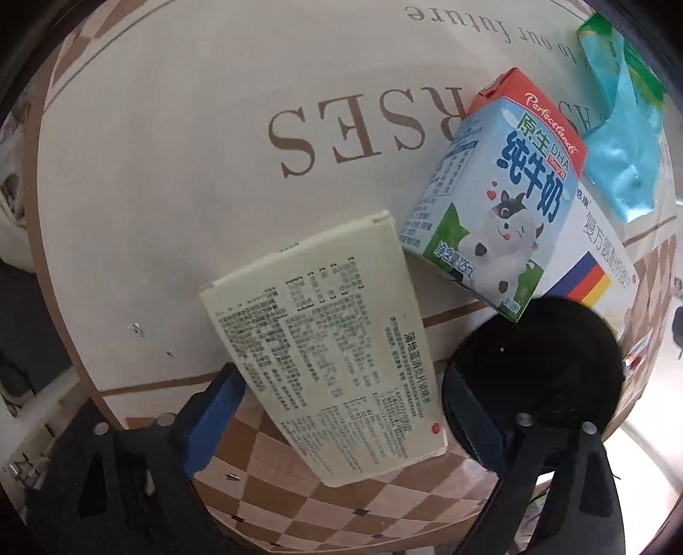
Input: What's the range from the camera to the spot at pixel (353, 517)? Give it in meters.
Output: 0.164
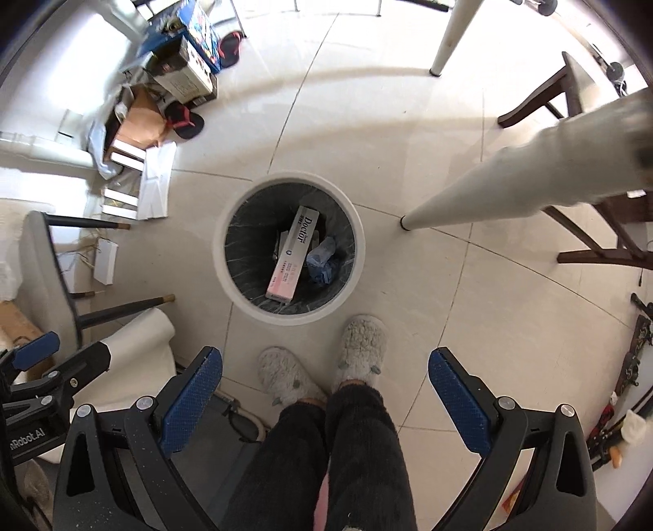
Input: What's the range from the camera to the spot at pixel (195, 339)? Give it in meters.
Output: 0.687
